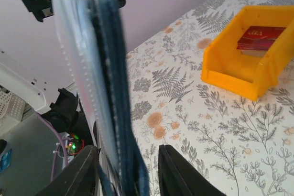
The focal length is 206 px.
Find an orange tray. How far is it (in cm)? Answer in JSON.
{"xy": [248, 69], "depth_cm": 41.9}
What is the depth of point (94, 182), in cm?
8.9
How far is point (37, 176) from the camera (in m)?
0.587
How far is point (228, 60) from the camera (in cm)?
44.7
